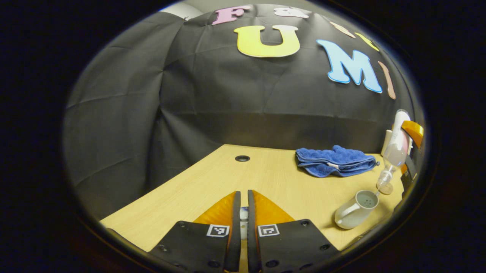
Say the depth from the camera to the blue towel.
0.317 m
